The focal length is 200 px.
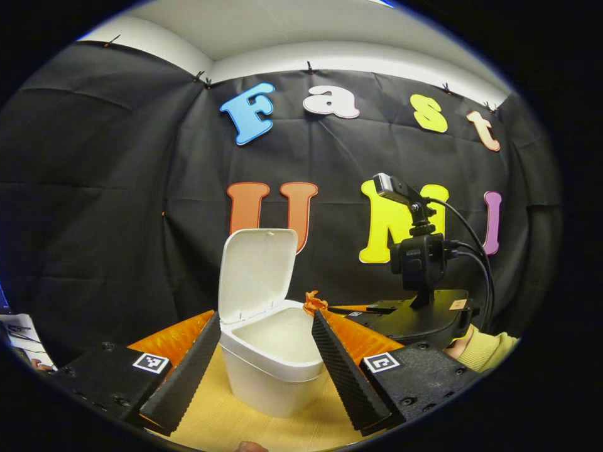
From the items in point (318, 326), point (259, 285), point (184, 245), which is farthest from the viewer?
point (184, 245)

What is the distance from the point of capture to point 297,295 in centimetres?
63.7

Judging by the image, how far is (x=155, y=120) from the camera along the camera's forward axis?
1.728 ft

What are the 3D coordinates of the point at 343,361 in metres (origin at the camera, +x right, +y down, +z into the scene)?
(0.024, 0.074, 0.076)

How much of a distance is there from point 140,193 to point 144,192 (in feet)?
0.057

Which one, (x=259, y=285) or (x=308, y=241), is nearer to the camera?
(x=259, y=285)

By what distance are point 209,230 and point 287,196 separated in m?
0.310

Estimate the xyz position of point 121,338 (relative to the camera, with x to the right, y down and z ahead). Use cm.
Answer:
(-61.4, 45.9, 37.7)

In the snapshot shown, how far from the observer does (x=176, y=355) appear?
0.066 meters

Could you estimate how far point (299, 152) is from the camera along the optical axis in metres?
0.677

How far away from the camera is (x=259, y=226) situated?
0.662m

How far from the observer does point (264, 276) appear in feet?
1.159

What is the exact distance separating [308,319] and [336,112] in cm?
80.0

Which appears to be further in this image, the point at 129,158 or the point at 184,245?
the point at 184,245

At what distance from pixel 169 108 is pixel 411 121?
1016mm

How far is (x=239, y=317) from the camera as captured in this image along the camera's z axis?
305mm

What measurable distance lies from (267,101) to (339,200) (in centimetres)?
56.7

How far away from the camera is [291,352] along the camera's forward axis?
0.385 metres

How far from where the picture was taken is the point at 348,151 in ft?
2.156

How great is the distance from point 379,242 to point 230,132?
0.735m

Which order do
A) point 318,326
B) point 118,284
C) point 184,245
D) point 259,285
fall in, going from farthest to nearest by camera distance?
point 184,245, point 118,284, point 259,285, point 318,326

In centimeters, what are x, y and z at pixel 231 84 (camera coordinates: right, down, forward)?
(-31.3, -81.9, 72.6)

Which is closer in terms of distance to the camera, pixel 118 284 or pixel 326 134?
pixel 118 284
